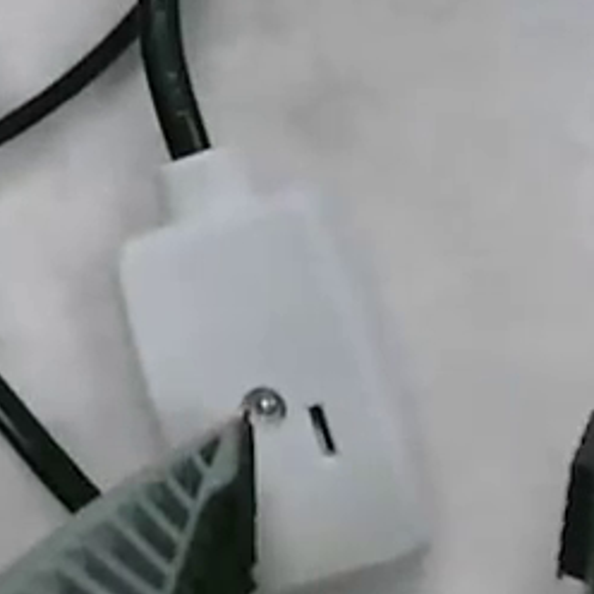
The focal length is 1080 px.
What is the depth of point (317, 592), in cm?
15.7
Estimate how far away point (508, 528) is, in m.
0.15
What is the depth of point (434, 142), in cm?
15.0
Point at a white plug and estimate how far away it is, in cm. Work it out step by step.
Pixel: (252, 314)
Opposite edges: (195, 156), (336, 577)
Apparent size = sqrt((336 - 195)^2 + (577 - 156)^2) = 444 px
True size ≈ 6.0 cm
Depth = focal length * true size / apparent size = 1080 * 6.0 / 444 = 14.6 cm
